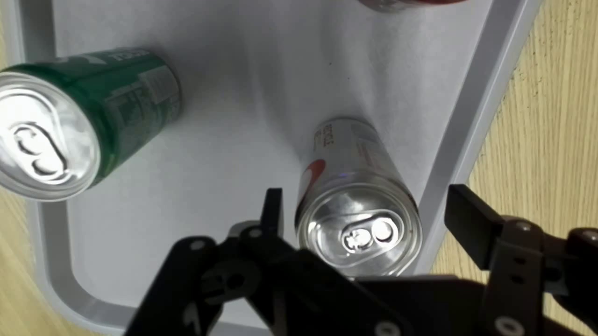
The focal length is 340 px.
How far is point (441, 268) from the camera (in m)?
0.284
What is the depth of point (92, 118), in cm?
13.4
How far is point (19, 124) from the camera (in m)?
0.133
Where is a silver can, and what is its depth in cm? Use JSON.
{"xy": [359, 200], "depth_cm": 14.4}
